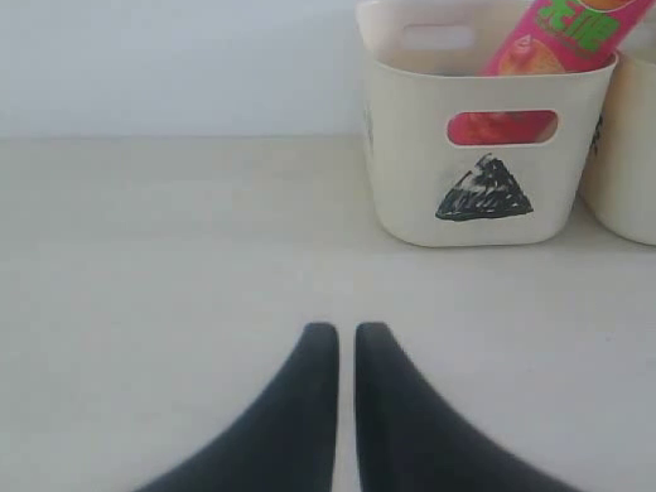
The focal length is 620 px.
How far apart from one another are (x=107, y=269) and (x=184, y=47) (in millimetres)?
264

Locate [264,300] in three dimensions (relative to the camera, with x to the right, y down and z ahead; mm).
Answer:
(-44, 38, 438)

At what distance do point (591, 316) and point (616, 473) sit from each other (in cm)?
12.6

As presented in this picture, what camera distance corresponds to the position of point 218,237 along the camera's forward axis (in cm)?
50.7

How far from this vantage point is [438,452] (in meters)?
0.07

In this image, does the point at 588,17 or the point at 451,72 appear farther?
the point at 451,72

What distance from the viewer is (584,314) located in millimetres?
421

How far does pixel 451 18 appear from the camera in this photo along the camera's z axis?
0.61 meters

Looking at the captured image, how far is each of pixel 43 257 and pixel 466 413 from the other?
334 mm

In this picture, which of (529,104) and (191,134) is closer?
(529,104)

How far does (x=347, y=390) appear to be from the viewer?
0.10 metres

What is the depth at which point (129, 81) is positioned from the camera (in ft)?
2.10

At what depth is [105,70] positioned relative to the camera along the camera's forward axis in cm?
63.3

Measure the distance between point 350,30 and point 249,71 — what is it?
0.366ft

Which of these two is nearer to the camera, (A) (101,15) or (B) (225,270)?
(B) (225,270)

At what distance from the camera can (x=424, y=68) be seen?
2.088ft

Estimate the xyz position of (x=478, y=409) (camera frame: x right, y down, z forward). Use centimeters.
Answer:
(8.6, 9.2, 35.4)

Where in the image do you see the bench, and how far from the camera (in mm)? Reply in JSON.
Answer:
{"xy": [140, 275], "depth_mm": 465}
